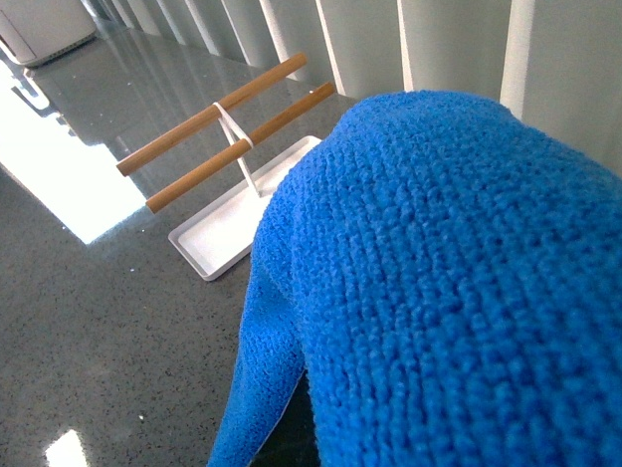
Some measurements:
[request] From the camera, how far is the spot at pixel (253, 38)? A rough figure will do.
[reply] approx. 31 inches
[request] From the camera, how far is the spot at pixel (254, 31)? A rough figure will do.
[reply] approx. 30 inches
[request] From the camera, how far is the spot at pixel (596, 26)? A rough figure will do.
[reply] approx. 14 inches
